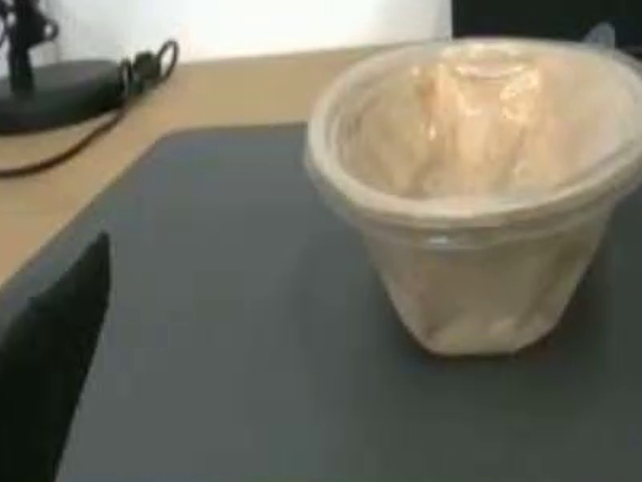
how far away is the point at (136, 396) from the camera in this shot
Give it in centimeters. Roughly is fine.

33 centimeters.

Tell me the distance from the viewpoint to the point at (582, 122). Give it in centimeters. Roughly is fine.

38 centimeters.

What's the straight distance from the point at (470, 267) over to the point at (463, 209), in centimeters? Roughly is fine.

3 centimeters.

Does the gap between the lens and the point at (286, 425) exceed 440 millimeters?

No.

